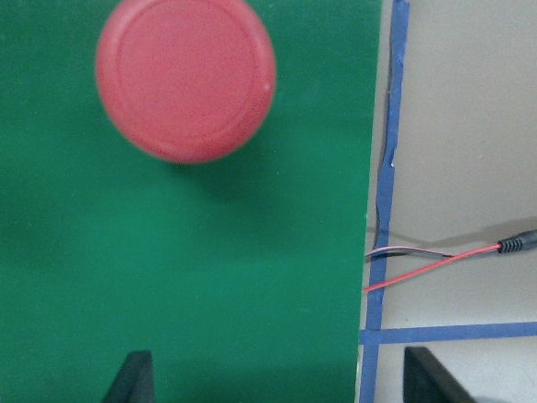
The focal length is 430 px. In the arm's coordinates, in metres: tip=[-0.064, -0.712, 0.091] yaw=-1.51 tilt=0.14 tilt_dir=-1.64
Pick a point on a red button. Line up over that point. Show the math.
Red button: at (184, 57)
Spot straight below the gripper: (264, 336)
Offset right in the picture: about -0.029 m
Offset up in the picture: about 0.104 m
Picture right, in the arm's axes = (cos(yaw), sin(yaw)) = (cos(-1.51), sin(-1.51)) = (0.061, -0.998)
Picture up, in the arm's axes = (-sin(yaw), cos(yaw)) = (0.998, 0.061)
Move = offset right * picture right + offset up * picture up = -0.029 * (0.061, -0.998) + 0.104 * (0.998, 0.061) = (0.102, 0.035) m
Goal = tip + move = (-0.064, -0.712) + (0.102, 0.035) = (0.038, -0.677) m
Distance to move = sqrt(0.102^2 + 0.035^2) = 0.108 m
Lined up to begin with (within 0.02 m)? 0.108 >= 0.02, so no
